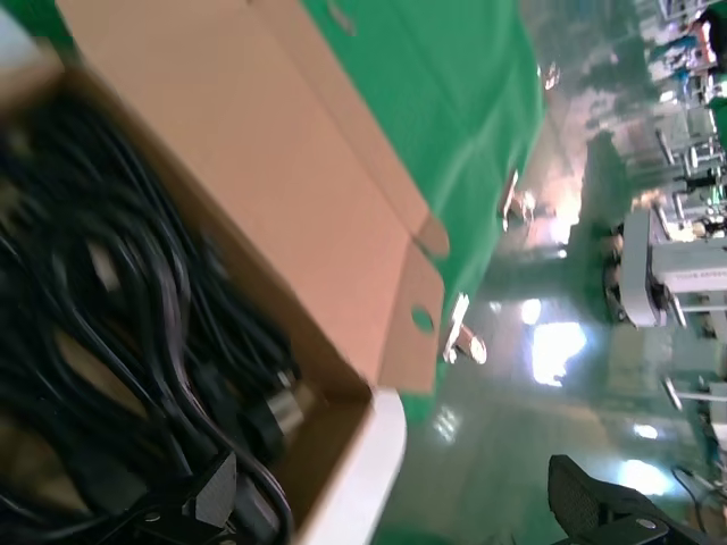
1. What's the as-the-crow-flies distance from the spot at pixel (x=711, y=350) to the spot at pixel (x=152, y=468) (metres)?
Approximately 5.056 m.
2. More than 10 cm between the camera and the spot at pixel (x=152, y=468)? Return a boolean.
True
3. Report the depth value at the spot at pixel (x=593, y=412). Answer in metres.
Approximately 2.899 m.
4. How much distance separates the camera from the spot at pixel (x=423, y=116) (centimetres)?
Approximately 46.4 cm.
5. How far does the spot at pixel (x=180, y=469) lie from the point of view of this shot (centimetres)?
Approximately 21.0 cm.
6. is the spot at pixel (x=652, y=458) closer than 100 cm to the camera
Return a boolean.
False
